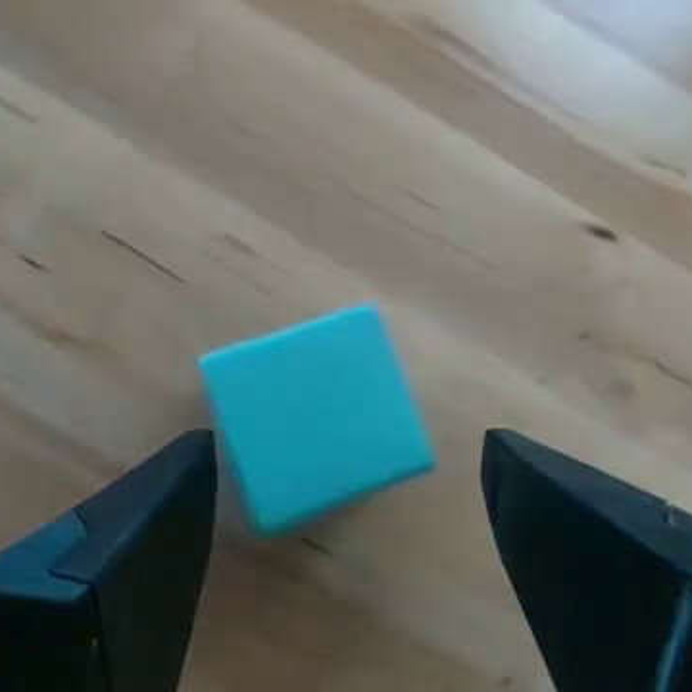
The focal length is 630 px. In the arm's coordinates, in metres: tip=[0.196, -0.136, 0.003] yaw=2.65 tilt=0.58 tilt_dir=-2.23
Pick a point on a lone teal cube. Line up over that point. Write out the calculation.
Lone teal cube: at (314, 416)
Going straight down, the gripper lands at: (360, 453)
Offset right in the image: about -0.010 m
Offset up in the image: about 0.005 m
Image right, in the arm's axes = (cos(yaw), sin(yaw)) = (cos(2.65), sin(2.65)) = (-0.882, 0.472)
Image up, in the arm's axes = (-sin(yaw), cos(yaw)) = (-0.472, -0.882)
Move = offset right * image right + offset up * image up = -0.010 * (-0.882, 0.472) + 0.005 * (-0.472, -0.882) = (0.006, -0.009) m
Target = tip + move = (0.196, -0.136) + (0.006, -0.009) = (0.202, -0.145) m
Distance to move = sqrt(0.006^2 + (-0.009)^2) = 0.011 m
Lined up already (within 0.02 m)? 0.011 < 0.02, so yes
